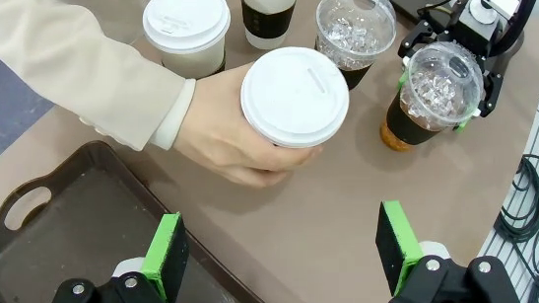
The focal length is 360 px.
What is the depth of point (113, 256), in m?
0.40
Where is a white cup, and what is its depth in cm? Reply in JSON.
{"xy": [295, 91], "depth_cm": 30.3}
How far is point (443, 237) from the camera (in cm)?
39.2
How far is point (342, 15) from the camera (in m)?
0.35
